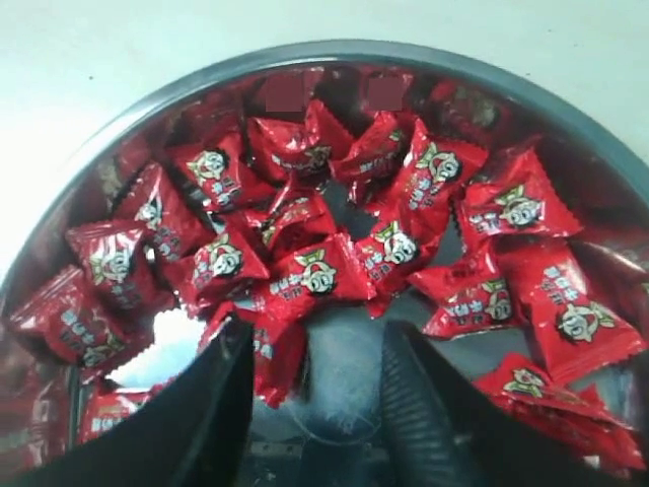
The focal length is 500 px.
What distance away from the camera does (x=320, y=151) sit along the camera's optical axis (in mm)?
184

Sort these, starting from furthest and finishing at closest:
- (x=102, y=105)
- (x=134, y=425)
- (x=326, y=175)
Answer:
(x=102, y=105), (x=326, y=175), (x=134, y=425)

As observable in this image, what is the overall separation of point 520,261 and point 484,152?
4.0 centimetres

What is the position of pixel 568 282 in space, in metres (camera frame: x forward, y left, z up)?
(0.162, -0.079, -0.019)

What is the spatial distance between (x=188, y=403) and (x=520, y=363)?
0.122 m

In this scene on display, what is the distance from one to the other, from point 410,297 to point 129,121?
119 mm

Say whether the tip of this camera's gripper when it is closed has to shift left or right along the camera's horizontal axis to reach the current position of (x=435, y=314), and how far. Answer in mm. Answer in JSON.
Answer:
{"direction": "right", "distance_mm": 38}

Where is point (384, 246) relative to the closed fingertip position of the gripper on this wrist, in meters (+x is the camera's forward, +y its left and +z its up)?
(0.045, -0.021, 0.024)

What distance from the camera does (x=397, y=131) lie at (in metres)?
0.178

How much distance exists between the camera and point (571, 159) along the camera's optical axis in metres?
0.157

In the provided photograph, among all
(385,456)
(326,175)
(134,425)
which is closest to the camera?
(134,425)

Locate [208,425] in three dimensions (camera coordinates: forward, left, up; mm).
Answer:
(75, 17, -30)

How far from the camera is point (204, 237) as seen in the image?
18.6 cm

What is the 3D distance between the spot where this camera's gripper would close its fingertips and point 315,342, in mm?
65

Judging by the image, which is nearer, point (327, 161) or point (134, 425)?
point (134, 425)

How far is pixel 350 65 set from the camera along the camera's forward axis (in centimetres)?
17.5

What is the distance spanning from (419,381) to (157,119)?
137 mm

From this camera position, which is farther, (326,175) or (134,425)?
(326,175)

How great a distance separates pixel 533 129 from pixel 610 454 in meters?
0.098

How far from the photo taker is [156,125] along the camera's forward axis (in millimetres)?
182

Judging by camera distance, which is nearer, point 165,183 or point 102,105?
point 165,183

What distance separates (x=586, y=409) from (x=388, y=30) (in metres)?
0.161

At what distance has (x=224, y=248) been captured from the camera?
17.8 cm

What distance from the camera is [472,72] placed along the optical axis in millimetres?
163

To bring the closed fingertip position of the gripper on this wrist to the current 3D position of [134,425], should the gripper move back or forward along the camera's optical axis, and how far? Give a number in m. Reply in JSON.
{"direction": "back", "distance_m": 0.047}

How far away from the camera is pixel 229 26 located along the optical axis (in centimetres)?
22.8

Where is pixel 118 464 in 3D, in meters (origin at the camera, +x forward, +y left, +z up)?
(0.062, 0.025, -0.030)
